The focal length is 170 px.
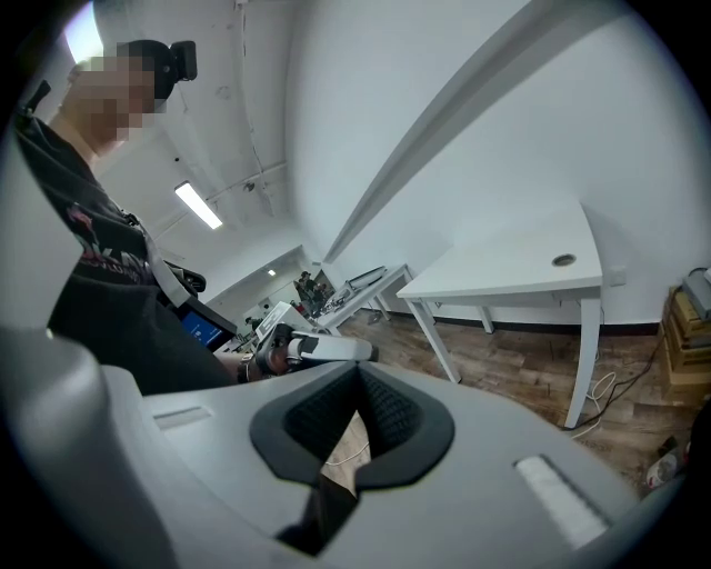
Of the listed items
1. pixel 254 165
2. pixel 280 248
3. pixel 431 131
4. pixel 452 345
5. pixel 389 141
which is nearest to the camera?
pixel 431 131

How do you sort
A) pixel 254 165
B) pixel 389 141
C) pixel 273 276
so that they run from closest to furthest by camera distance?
pixel 389 141, pixel 254 165, pixel 273 276

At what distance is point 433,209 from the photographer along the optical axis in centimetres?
103.1

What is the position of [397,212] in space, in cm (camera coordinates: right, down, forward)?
(32.1, -56.4, 133.1)

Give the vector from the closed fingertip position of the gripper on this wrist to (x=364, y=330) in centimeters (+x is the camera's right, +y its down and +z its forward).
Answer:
(10.4, 75.9, 249.5)

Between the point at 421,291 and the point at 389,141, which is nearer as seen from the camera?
the point at 421,291

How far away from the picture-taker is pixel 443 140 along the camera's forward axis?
0.696 m

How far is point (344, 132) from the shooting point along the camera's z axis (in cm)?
103.4

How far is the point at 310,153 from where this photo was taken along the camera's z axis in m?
1.575

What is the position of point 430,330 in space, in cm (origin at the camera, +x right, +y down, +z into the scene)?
(38.6, 27.4, 84.1)

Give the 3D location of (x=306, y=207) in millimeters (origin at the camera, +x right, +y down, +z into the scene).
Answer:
(-885, -1217, 2602)

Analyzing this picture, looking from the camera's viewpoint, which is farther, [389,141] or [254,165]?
[254,165]

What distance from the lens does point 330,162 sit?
55.19 inches

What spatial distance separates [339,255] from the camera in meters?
2.958

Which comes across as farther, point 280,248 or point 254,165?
point 280,248

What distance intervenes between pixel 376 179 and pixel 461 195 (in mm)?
618

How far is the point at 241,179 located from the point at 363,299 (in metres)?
2.680

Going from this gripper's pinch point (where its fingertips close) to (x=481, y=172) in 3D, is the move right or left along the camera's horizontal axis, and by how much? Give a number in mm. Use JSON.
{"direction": "right", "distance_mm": 628}

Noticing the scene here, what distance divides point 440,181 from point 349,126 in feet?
2.537

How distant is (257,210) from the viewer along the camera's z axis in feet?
10.309

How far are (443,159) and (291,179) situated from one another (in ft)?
8.393

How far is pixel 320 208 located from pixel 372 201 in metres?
0.982

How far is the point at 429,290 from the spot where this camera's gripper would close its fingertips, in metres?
0.616

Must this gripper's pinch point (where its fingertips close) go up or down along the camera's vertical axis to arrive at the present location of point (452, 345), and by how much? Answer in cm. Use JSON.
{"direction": "down", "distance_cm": 48.4}

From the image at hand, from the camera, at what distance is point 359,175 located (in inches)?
47.63

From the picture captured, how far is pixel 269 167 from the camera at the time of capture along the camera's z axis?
2180mm

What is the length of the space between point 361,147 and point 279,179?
2.302m
